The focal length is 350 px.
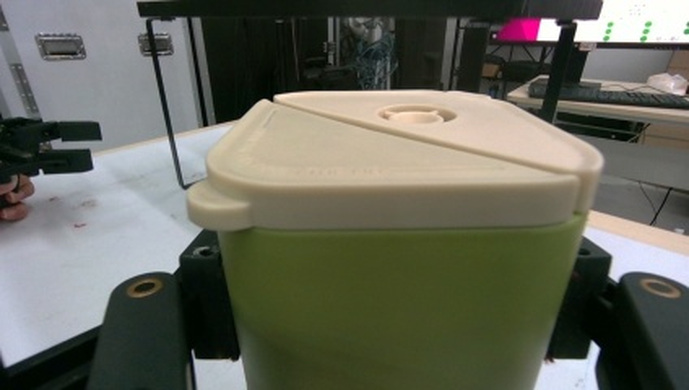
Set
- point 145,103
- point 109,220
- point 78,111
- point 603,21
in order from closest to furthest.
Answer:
1. point 109,220
2. point 603,21
3. point 78,111
4. point 145,103

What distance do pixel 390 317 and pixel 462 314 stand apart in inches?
0.49

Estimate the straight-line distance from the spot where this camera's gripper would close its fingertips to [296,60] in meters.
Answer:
1.46

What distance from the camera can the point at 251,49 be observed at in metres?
2.05

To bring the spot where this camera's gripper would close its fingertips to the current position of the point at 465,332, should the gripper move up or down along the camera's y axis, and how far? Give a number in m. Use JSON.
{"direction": "down", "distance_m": 0.018}

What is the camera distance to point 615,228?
14.89 inches

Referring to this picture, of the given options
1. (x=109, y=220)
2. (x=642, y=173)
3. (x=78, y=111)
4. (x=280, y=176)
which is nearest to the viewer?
(x=280, y=176)

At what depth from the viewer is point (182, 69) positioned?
1860mm

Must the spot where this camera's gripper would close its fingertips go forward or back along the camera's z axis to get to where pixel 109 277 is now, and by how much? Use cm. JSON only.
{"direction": "forward", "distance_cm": 19.0}

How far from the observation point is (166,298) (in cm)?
6.6

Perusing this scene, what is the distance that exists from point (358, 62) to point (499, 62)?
1.21 meters

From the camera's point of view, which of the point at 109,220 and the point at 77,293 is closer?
the point at 77,293

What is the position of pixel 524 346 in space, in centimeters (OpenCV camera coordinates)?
(3.4, 2.9, 6.6)

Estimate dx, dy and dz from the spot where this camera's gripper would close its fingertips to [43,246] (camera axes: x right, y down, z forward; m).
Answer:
(-0.304, 0.045, 0.231)

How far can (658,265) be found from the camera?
319mm

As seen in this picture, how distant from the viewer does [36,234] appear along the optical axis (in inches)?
14.21

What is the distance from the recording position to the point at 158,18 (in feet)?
1.19

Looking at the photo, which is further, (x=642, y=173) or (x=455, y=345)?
(x=642, y=173)

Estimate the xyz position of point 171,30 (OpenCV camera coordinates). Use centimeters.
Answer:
(-87.6, -83.2, 177.8)

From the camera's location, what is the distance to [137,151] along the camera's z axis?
58.6 cm

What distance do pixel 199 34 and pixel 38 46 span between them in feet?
2.24

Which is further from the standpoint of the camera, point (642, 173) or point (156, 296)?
point (642, 173)

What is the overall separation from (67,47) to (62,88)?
17.5 centimetres

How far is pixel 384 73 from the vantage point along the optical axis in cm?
236.3

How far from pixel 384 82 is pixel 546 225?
97.13 inches

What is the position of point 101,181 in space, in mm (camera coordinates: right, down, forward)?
(-333, -18, 481)

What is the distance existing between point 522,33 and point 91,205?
145.1cm
